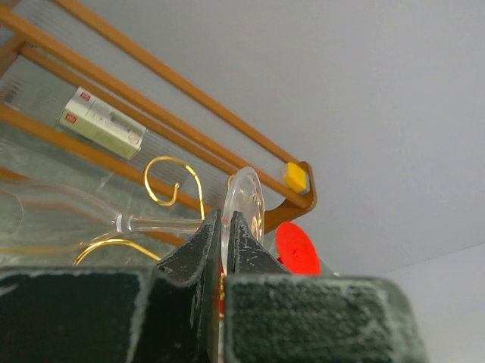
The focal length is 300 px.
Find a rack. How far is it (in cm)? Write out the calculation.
Location: (42, 69)
Opposite edges: (127, 179), (171, 68)
Apparent size = √((171 - 127)² + (179 - 68)²) = 119 px
Physical size ≈ 17.8 cm
Distance = focal length · physical size / apparent size = 300 · 17.8 / 119 = 44.9 cm
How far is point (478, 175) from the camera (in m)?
0.701
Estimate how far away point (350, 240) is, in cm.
93.6
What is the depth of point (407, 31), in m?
0.538
